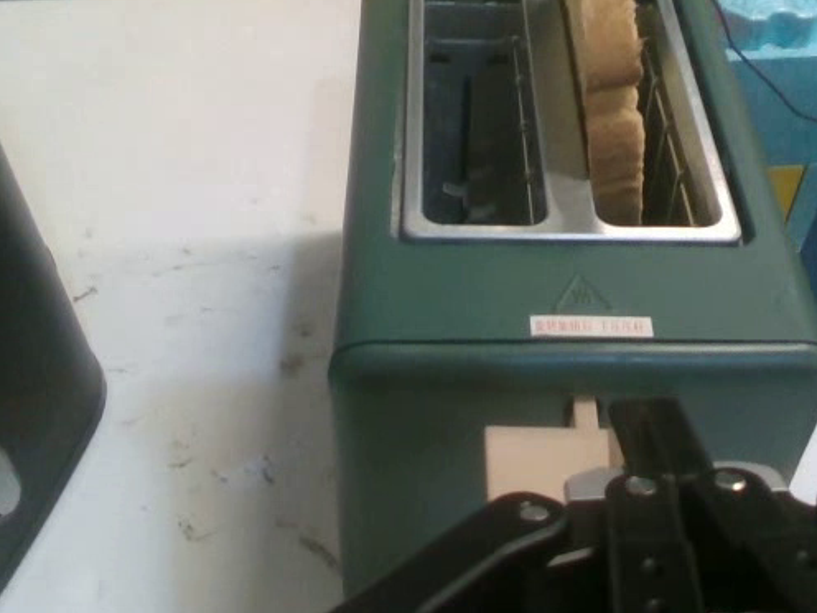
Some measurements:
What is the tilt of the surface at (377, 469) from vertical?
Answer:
0°
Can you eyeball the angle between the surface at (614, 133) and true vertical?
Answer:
14°
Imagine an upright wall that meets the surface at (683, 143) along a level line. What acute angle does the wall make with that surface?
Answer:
15°
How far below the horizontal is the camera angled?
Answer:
47°
